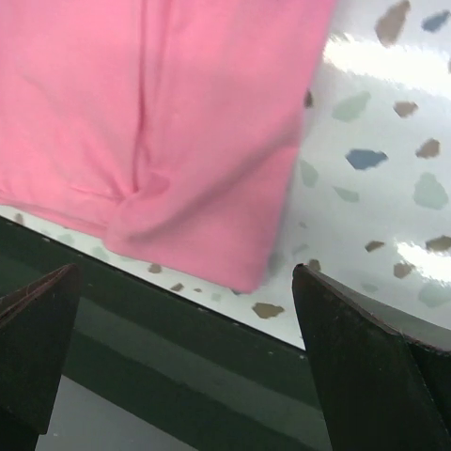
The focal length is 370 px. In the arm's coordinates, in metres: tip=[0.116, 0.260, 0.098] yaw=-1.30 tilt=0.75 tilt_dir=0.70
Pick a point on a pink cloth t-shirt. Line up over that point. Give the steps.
Pink cloth t-shirt: at (142, 119)
Spot straight below the gripper: (236, 234)
Error right in the image ≈ -0.065 m
Error up in the image ≈ 0.070 m
Image right, in the arm's axes = (cos(yaw), sin(yaw)) = (cos(-1.30), sin(-1.30)) = (0.267, -0.964)
Image up, in the arm's axes = (-sin(yaw), cos(yaw)) = (0.964, 0.267)
Move = error right * image right + error up * image up = -0.065 * (0.267, -0.964) + 0.070 * (0.964, 0.267) = (0.050, 0.081) m
Goal = tip + move = (0.116, 0.260) + (0.050, 0.081) = (0.166, 0.341) m
Distance to move = sqrt(0.050^2 + 0.081^2) = 0.095 m
Lined up before moving (within 0.02 m)? 0.095 >= 0.02, so no
